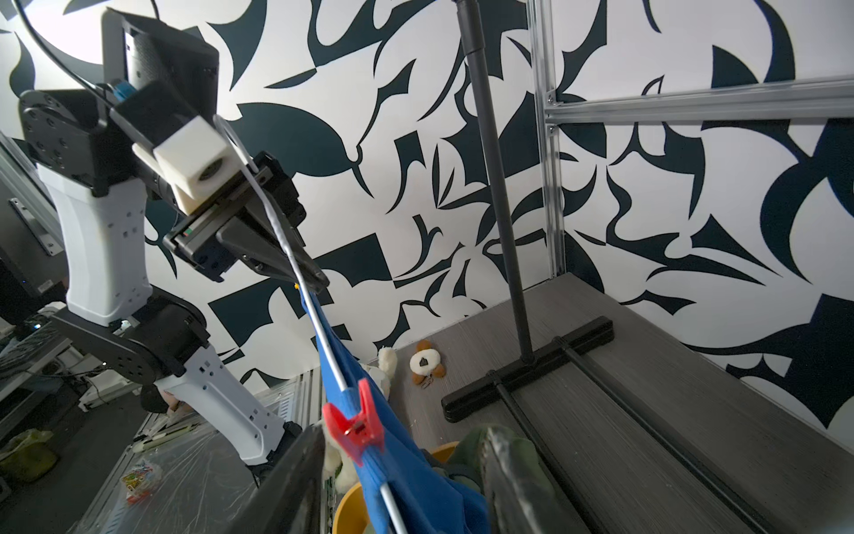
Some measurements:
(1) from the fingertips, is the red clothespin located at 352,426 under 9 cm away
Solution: Yes.
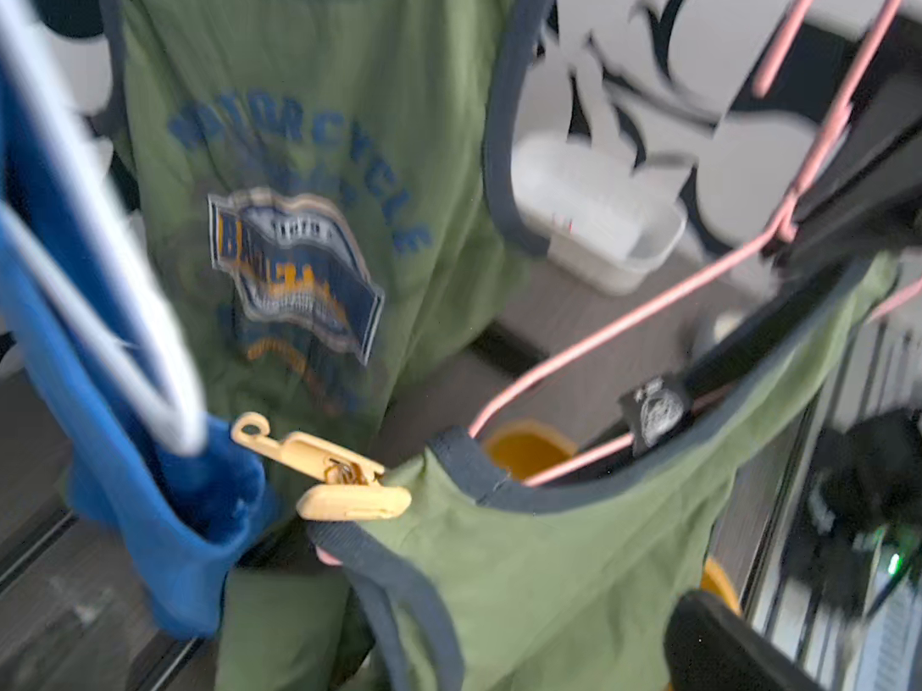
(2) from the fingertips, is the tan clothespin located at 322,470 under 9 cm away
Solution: No.
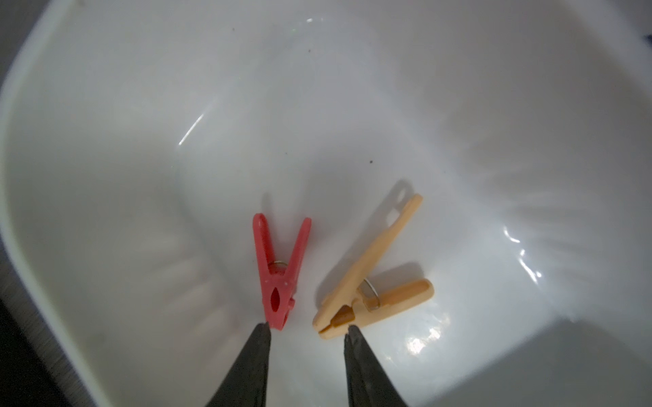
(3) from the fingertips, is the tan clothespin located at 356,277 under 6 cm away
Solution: Yes.
